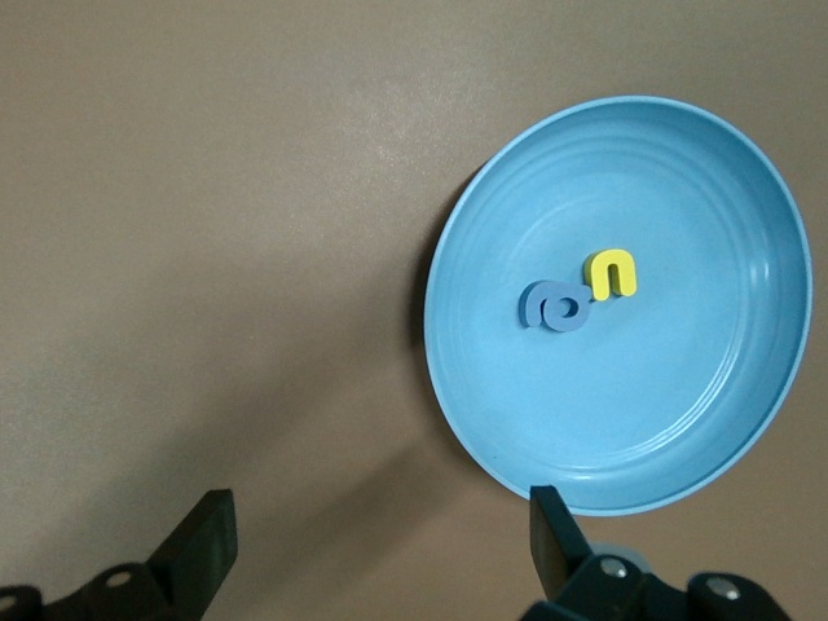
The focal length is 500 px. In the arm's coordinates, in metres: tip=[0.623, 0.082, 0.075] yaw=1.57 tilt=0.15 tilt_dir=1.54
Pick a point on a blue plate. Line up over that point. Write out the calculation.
Blue plate: at (625, 410)
Spot straight below the gripper: (368, 416)
Gap right in the picture ≈ 0.133 m
Gap up in the picture ≈ -0.005 m
Picture right, in the arm's axes = (cos(yaw), sin(yaw)) = (cos(1.57), sin(1.57)) = (0.001, 1.000)
Picture up, in the arm's axes = (-sin(yaw), cos(yaw)) = (-1.000, 0.001)
Move = gap right * picture right + gap up * picture up = 0.133 * (0.001, 1.000) + (-0.005) * (-1.000, 0.001) = (0.005, 0.133) m
Goal = tip + move = (0.623, 0.082) + (0.005, 0.133) = (0.628, 0.215) m
Distance to move = sqrt(0.005^2 + 0.133^2) = 0.133 m
Lined up already (within 0.02 m)? 0.133 >= 0.02, so no
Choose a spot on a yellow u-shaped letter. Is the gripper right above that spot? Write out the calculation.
Yellow u-shaped letter: at (608, 265)
Spot straight below the gripper: (368, 416)
Gap right in the picture ≈ 0.120 m
Gap up in the picture ≈ 0.071 m
Picture right, in the arm's axes = (cos(yaw), sin(yaw)) = (cos(1.57), sin(1.57)) = (0.001, 1.000)
Picture up, in the arm's axes = (-sin(yaw), cos(yaw)) = (-1.000, 0.001)
Move = gap right * picture right + gap up * picture up = 0.120 * (0.001, 1.000) + 0.071 * (-1.000, 0.001) = (-0.071, 0.120) m
Goal = tip + move = (0.623, 0.082) + (-0.071, 0.120) = (0.552, 0.202) m
Distance to move = sqrt((-0.071)^2 + 0.120^2) = 0.139 m
Lined up (within 0.02 m)? 0.139 >= 0.02, so no
